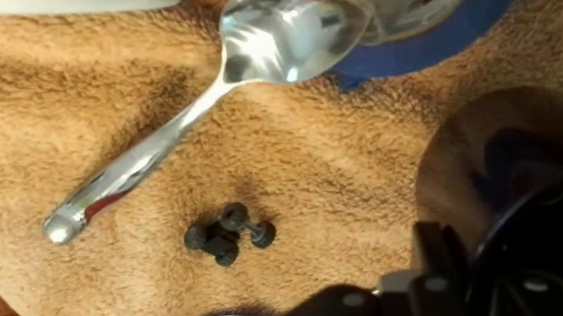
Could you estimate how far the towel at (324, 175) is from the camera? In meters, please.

0.261 m

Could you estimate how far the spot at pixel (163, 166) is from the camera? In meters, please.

0.264 m

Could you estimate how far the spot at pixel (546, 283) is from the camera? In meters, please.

0.122 m

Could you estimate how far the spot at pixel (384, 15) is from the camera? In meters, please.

0.175 m

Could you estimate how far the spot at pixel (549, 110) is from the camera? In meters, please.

0.177 m

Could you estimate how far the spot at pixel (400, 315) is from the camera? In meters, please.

0.120 m

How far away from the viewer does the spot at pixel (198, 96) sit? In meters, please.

0.222 m

